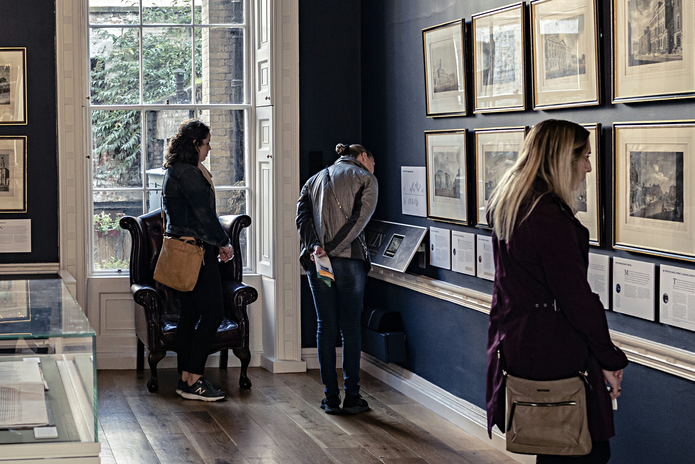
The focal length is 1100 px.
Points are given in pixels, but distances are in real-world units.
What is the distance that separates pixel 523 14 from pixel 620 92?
3.31 ft

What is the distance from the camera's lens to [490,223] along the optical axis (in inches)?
145

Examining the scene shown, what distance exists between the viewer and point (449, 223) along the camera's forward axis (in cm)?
650

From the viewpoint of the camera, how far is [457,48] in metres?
6.24

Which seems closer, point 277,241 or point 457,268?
point 457,268

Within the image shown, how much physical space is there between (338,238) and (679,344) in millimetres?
2549

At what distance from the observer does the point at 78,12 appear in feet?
25.3

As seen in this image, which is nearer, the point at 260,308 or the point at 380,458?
the point at 380,458

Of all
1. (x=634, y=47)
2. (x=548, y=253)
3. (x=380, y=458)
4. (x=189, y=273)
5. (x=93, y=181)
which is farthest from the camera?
(x=93, y=181)

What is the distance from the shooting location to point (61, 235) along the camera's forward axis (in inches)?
305

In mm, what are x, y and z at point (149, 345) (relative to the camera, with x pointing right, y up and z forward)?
(-1321, -761, 7274)

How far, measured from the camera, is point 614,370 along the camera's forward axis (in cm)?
360

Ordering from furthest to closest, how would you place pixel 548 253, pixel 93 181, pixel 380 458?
pixel 93 181 → pixel 380 458 → pixel 548 253

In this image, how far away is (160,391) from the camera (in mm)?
7197

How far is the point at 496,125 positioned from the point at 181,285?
220cm

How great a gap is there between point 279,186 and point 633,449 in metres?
3.86

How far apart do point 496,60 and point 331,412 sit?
2.33m

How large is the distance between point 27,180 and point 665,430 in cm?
493

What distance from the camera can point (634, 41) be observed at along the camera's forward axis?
4537 millimetres

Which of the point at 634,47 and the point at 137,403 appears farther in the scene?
the point at 137,403

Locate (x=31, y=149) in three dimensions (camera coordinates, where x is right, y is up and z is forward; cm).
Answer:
(-226, 59, 771)

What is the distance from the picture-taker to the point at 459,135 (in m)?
6.25

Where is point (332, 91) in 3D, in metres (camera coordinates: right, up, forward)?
(-0.11, 1.03, 8.06)
